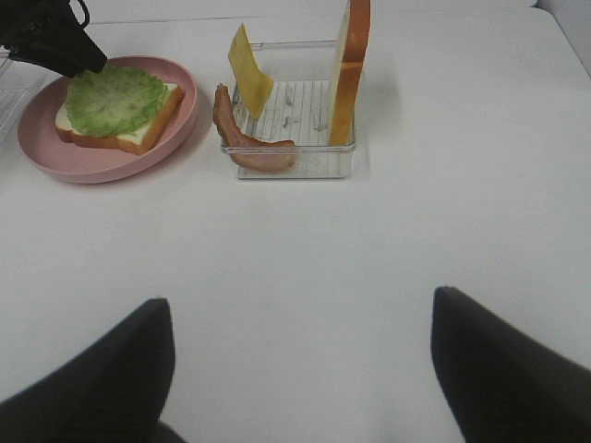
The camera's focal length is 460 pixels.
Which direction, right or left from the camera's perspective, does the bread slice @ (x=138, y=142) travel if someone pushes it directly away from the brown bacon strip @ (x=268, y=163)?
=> Left
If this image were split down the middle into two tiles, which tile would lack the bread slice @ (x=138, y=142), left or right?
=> Right
